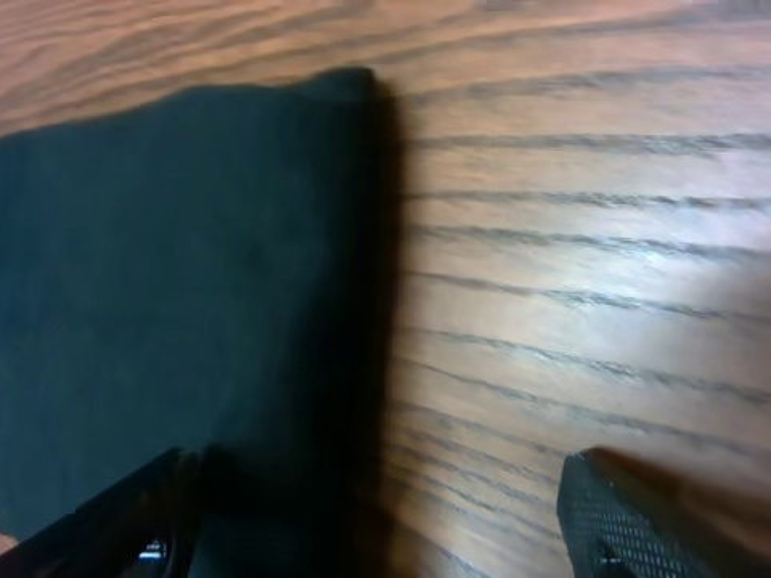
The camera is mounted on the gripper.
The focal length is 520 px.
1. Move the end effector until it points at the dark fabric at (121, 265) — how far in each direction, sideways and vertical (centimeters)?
Left: 7.3 cm, then up: 1.6 cm
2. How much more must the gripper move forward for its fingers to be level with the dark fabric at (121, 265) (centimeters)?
6.3 cm
